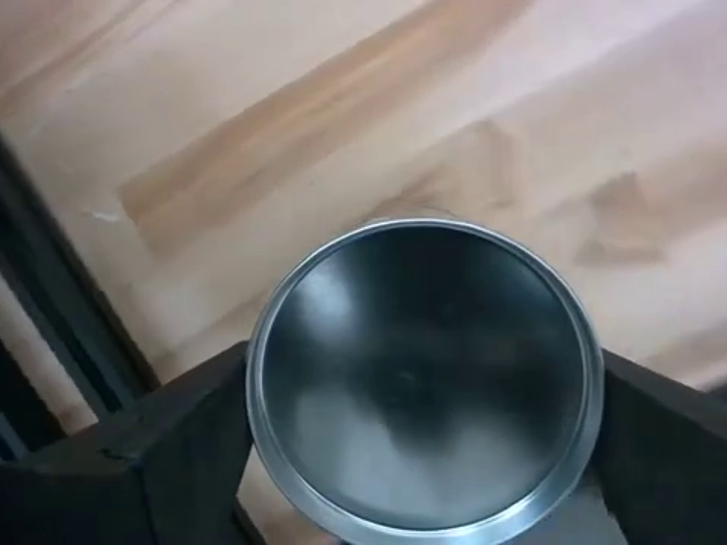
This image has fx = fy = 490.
How far does the camera sit from point (361, 414) (inches)? Answer: 4.0 inches
How far does the camera sit from point (641, 327) (inches)? Answer: 8.2 inches
How far does the camera sit from point (244, 87) (inches)? Answer: 7.7 inches
How far does the camera sit from point (302, 285) (inches)? Answer: 3.9 inches
How far does the camera sit from point (287, 513) (inches)? Answer: 9.3 inches
How far does the camera sit from point (470, 518) (inches)? Answer: 3.5 inches
Depth estimate for point (9, 311), please. (in inches) Answer: 8.6 inches
How far do you reckon point (287, 513) is from point (244, 87) (inches)? Answer: 7.7 inches
